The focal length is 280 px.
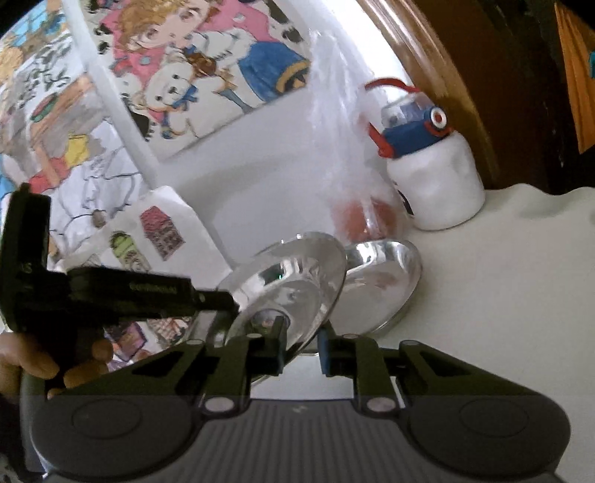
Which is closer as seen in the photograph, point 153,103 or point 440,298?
point 440,298

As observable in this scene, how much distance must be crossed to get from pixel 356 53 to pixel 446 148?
23.9 cm

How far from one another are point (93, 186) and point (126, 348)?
215mm

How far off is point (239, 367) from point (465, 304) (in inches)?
7.61

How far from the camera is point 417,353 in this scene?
3.13 inches

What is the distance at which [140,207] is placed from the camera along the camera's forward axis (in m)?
0.284

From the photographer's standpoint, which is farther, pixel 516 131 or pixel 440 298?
pixel 516 131

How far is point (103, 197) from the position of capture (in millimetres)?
266

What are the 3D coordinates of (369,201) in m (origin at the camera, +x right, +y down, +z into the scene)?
(0.075, -0.062, 0.292)

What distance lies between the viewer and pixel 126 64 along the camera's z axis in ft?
0.780

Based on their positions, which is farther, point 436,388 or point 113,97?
point 113,97

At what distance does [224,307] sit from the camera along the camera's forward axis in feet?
0.647

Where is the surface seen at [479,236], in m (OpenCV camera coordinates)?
(0.188, -0.023, 0.246)

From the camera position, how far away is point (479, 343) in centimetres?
15.8

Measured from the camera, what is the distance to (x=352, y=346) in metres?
0.095

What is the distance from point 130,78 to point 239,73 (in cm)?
14.8

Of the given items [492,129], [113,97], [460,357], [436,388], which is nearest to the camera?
[436,388]

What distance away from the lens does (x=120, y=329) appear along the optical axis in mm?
297

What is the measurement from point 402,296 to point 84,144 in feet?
1.306

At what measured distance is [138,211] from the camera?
28.5cm

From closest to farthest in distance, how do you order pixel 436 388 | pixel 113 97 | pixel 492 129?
pixel 436 388
pixel 113 97
pixel 492 129

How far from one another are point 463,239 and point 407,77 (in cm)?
24.5

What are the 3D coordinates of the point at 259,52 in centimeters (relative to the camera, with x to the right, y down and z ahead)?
(-5.7, -28.1, 29.7)
